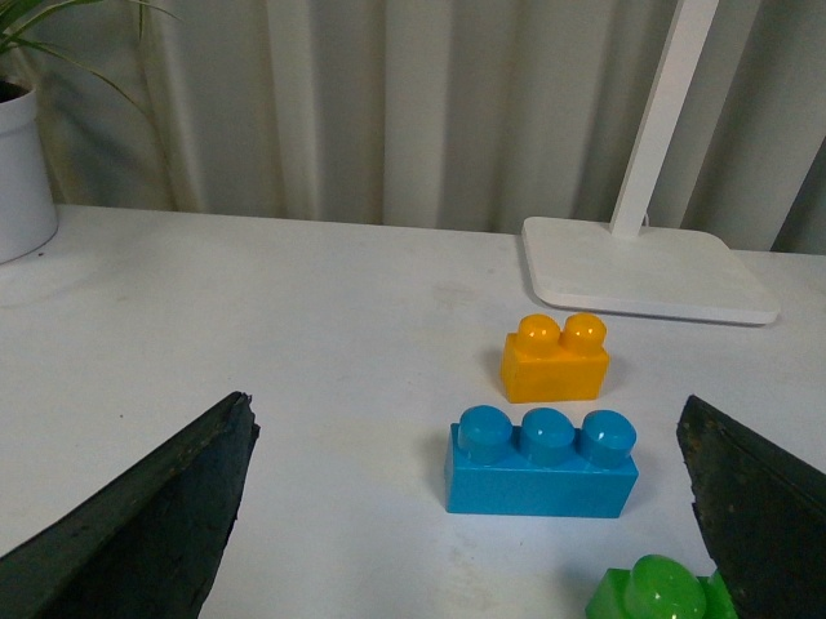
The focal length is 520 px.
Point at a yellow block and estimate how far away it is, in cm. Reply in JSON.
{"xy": [556, 357], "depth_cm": 34.1}
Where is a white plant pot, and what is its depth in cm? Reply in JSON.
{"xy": [21, 167], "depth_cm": 46.3}
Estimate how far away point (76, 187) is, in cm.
64.2
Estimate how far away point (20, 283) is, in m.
0.457
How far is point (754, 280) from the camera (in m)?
0.494
